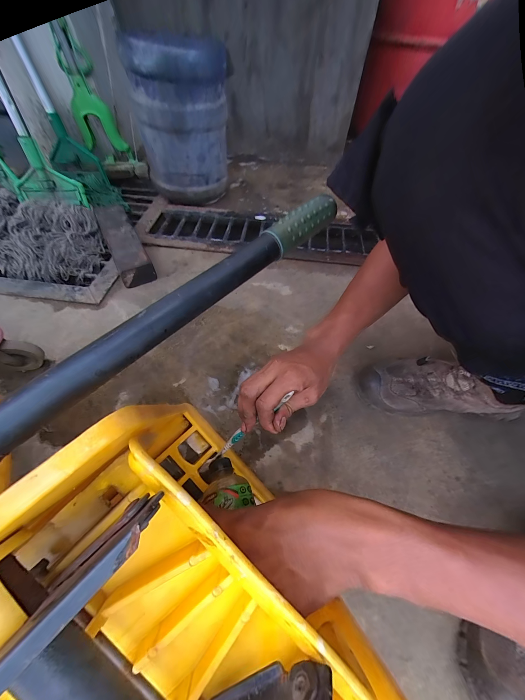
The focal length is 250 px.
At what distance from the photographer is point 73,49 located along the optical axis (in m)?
0.624

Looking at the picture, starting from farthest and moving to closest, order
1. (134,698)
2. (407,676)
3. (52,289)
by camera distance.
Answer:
1. (52,289)
2. (407,676)
3. (134,698)

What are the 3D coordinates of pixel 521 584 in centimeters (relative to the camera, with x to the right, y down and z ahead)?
(16.0, 14.5, 15.1)

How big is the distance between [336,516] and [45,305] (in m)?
0.744

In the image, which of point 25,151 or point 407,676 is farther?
point 25,151

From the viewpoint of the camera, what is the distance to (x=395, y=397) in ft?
1.370

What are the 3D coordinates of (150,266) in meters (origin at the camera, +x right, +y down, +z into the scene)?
(-0.277, -0.207, 0.609)

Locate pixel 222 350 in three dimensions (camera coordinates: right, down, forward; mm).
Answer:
(-83, 2, 509)

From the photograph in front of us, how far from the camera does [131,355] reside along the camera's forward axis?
0.162m

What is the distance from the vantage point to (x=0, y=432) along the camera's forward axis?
12.8 cm

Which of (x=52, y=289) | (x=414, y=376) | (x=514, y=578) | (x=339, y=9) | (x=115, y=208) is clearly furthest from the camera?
(x=339, y=9)

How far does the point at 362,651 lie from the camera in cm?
17.2

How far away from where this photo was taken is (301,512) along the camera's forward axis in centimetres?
20.3

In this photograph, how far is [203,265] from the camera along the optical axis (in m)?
0.697

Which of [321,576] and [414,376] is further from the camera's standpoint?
[414,376]

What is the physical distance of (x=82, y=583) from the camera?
10.4 centimetres

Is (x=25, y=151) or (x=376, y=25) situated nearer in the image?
(x=25, y=151)

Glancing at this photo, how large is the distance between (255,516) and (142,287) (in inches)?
23.17

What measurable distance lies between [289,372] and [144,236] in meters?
0.672

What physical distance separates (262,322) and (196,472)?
334 mm

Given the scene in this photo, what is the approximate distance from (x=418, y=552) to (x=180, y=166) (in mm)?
970

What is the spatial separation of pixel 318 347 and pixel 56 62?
106.9cm

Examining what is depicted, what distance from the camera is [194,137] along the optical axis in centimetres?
70.4
